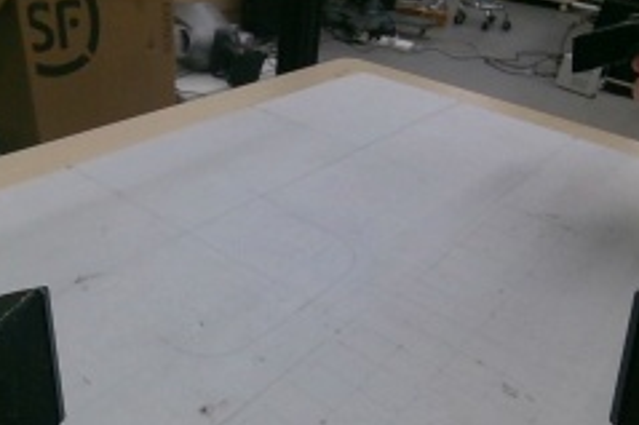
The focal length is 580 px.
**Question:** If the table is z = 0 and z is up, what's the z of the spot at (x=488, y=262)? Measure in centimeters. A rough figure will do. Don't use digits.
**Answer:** Zero centimetres

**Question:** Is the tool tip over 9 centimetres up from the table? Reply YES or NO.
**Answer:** YES

